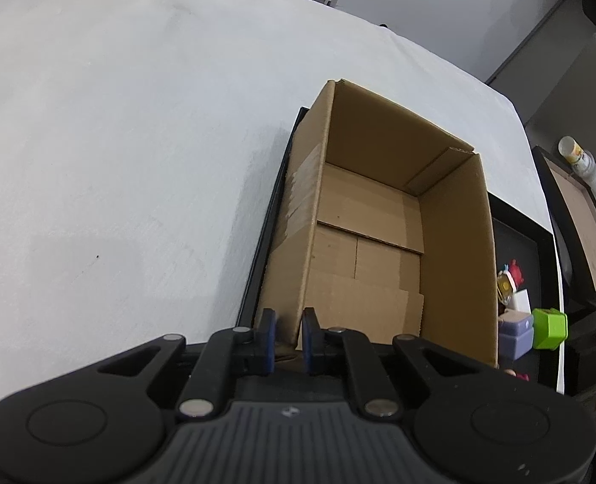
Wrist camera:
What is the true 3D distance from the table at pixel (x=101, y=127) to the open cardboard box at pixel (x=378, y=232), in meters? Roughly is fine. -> 0.28
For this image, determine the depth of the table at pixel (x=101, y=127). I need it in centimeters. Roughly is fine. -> 24
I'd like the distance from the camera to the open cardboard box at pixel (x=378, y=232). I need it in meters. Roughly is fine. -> 0.27
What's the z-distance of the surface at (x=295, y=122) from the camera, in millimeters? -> 283
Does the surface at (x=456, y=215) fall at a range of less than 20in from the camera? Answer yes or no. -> Yes.
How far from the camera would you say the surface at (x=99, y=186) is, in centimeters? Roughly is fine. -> 22
